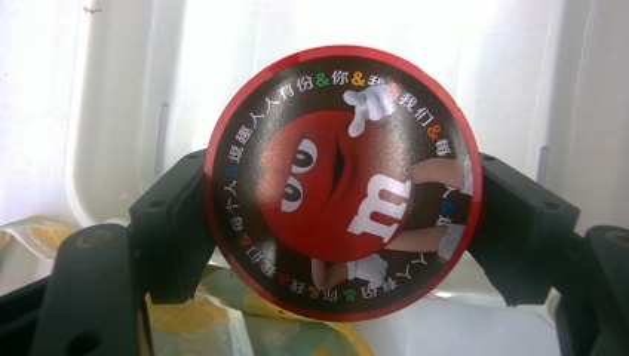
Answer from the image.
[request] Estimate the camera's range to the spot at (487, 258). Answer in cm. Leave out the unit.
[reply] 8.5
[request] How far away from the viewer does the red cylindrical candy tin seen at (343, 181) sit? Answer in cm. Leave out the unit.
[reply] 7.7
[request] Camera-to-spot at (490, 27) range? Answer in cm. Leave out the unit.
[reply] 14.5
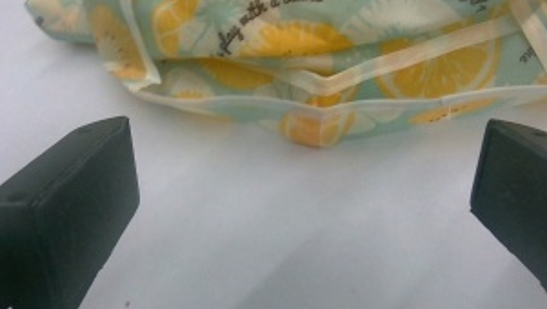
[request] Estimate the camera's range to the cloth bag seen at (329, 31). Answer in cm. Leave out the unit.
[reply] 13.2
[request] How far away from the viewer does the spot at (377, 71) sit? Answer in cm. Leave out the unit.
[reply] 14.3
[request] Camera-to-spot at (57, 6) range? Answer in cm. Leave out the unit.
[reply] 18.8
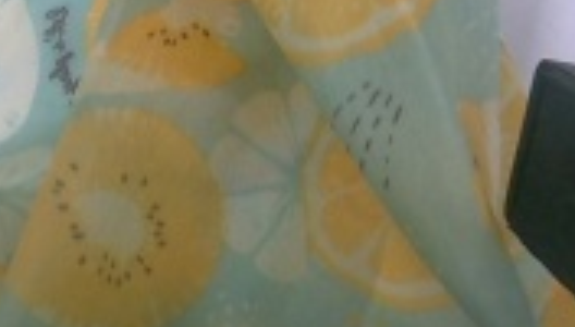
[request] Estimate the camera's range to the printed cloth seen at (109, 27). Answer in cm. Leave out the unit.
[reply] 15.2
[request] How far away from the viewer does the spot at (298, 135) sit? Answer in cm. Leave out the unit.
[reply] 15.3
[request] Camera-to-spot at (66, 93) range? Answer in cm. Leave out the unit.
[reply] 17.1
